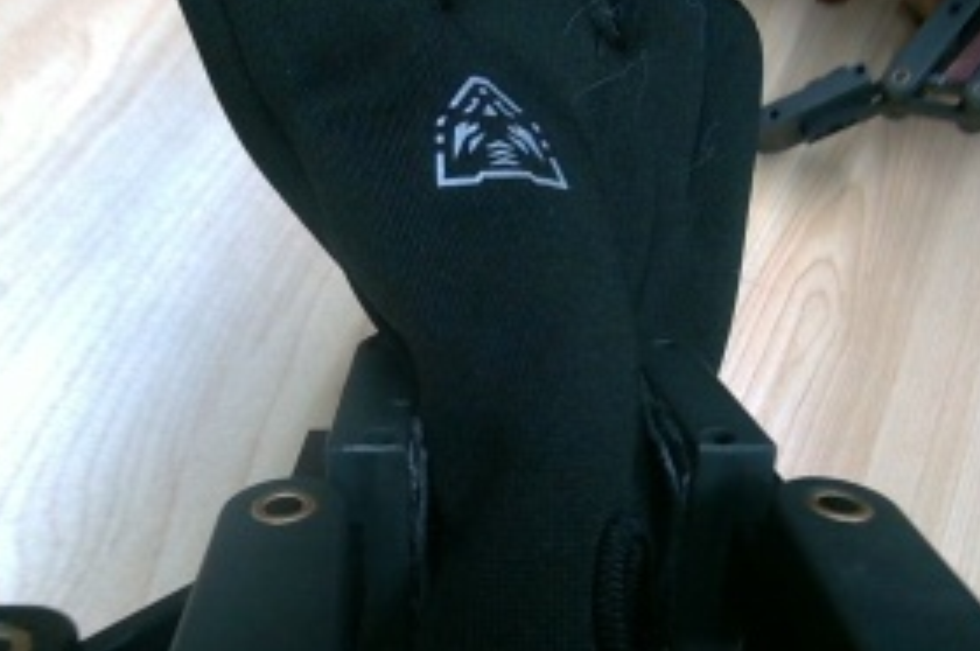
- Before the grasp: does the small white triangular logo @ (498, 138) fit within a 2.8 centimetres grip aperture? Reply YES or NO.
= YES
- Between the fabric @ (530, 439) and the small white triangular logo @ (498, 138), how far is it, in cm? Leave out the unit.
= 3.9
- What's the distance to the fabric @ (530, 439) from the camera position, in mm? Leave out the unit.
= 88
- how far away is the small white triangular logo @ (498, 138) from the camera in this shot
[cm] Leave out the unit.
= 9.6
